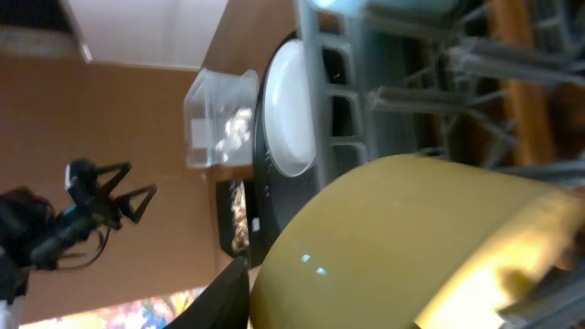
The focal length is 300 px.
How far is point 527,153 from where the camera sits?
15.5 cm

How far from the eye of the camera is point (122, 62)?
103.7 cm

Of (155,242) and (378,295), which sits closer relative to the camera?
(378,295)

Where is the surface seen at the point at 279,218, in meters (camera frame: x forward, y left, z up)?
(0.528, 0.019, -0.099)

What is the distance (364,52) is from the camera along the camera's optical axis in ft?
0.752

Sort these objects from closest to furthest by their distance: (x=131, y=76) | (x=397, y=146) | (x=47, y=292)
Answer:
(x=397, y=146) < (x=47, y=292) < (x=131, y=76)

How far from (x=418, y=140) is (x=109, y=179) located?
1.604 feet

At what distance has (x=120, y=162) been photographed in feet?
3.283

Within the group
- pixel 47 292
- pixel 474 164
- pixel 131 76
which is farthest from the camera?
pixel 131 76

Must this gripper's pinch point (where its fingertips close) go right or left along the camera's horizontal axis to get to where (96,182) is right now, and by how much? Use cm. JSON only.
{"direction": "left", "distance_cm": 32.1}

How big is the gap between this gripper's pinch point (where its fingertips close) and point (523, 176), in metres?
0.137

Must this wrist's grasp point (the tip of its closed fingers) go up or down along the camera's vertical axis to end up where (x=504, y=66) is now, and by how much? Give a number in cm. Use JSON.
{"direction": "up", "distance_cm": 7.8}

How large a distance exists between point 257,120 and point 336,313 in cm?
51.2

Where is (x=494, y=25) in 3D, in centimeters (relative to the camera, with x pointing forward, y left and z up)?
(16.7, -11.6, 7.9)

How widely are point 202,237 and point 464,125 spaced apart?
1038mm

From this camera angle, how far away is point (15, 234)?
45.7 centimetres

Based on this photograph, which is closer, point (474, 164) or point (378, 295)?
point (378, 295)

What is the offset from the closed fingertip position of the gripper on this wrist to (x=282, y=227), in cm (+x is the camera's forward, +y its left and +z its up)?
(42.5, 1.2, -7.7)

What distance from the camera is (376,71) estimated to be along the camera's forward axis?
0.231 metres

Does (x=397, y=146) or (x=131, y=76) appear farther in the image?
(x=131, y=76)

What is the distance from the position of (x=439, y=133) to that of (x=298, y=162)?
24.5 centimetres

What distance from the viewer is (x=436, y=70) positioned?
8.52 inches

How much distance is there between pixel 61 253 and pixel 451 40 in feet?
1.987

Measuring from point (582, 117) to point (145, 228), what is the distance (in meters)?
1.105

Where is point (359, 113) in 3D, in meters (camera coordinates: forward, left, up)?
(0.220, -0.052, 0.037)

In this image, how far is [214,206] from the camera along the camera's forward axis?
108.3 cm

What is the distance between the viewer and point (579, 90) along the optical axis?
0.486 ft
